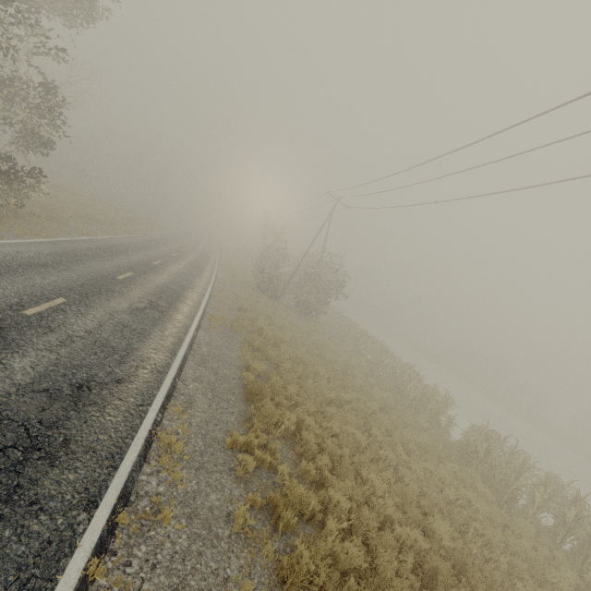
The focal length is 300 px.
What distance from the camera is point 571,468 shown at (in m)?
24.8

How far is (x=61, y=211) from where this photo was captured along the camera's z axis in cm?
1942

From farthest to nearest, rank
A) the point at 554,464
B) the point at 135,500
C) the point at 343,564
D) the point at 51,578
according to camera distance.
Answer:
the point at 554,464 > the point at 343,564 > the point at 135,500 > the point at 51,578

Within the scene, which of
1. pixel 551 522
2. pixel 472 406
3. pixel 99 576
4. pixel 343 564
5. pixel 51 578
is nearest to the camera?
pixel 51 578

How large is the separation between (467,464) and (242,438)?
11.4 meters

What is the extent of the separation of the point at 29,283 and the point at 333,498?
9886 millimetres

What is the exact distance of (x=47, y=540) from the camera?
3.39 meters

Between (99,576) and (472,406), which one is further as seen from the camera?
(472,406)

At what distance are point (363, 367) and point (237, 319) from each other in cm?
958

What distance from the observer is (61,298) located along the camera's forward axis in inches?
336

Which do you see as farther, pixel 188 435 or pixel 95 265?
pixel 95 265

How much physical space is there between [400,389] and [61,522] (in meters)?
17.4

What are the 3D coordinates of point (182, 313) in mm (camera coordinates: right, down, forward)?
(-4830, 769, 12617)

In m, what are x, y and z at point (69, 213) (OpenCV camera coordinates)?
(-14.45, -5.23, 18.91)

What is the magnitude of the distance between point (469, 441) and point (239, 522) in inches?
479

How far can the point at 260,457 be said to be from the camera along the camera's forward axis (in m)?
6.54

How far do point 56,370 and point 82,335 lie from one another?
5.62 ft

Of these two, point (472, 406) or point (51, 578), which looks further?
point (472, 406)

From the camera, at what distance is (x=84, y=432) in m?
4.91

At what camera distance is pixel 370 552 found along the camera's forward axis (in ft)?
19.7

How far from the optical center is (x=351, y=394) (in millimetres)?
13438
